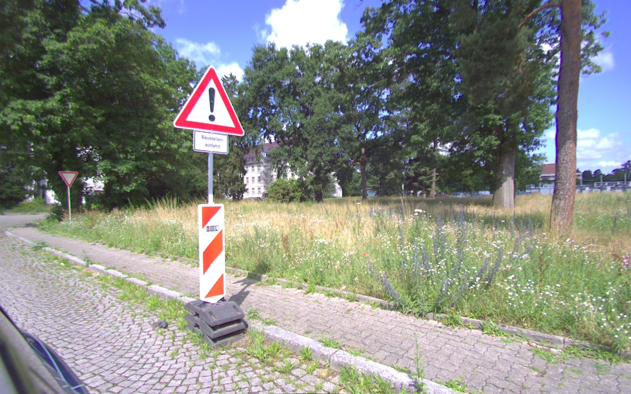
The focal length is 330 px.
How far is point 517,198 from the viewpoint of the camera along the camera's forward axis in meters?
24.3

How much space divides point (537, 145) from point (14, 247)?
28.5 meters

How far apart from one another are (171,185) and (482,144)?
23977mm

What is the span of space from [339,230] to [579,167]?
7193 millimetres

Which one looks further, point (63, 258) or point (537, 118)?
point (537, 118)

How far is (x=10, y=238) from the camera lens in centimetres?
1395

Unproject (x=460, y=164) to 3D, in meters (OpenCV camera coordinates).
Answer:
(10.30, -2.06, 22.56)

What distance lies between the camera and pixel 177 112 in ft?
11.5

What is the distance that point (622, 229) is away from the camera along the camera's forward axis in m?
10.2

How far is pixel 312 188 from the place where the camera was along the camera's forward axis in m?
49.1

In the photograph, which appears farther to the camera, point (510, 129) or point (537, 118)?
point (510, 129)

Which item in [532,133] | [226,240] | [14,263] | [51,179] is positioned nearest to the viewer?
[226,240]

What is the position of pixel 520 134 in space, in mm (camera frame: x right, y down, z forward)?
(13744, -3933, 21474)

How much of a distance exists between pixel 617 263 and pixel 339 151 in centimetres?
3192

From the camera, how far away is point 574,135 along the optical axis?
9.38 metres

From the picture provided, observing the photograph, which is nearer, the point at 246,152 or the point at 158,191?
the point at 158,191

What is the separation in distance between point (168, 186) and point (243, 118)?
24.6 m

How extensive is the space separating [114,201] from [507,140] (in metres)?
25.6

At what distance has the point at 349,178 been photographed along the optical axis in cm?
5781

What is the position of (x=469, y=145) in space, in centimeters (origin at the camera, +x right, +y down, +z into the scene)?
(1249, -382, 2573)

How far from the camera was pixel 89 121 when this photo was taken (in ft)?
61.0

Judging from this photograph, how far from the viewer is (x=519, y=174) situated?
2280 cm

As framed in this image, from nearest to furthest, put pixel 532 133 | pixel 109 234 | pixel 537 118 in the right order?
pixel 109 234
pixel 537 118
pixel 532 133
